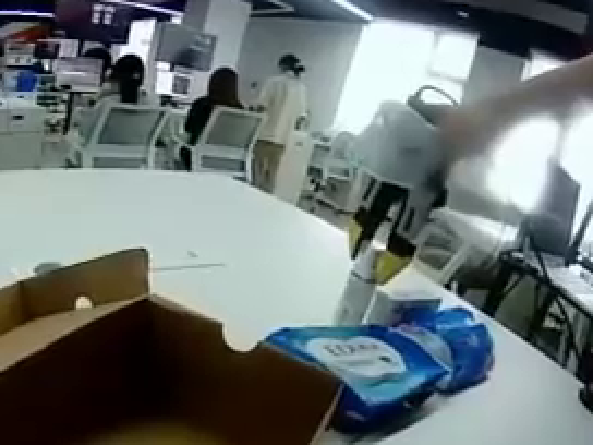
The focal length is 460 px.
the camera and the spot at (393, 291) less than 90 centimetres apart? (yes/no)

Yes

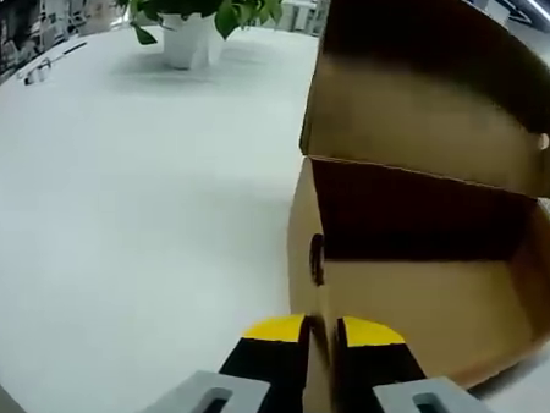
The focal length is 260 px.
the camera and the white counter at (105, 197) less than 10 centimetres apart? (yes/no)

No

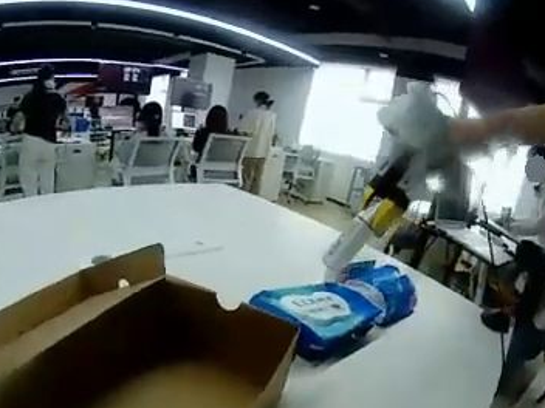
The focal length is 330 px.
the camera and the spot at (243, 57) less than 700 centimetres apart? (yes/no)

Yes

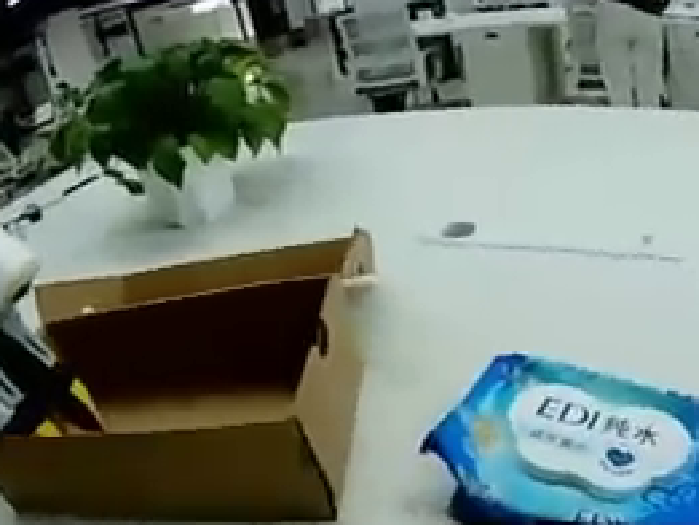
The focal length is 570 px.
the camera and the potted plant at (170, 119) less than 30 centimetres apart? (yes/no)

No

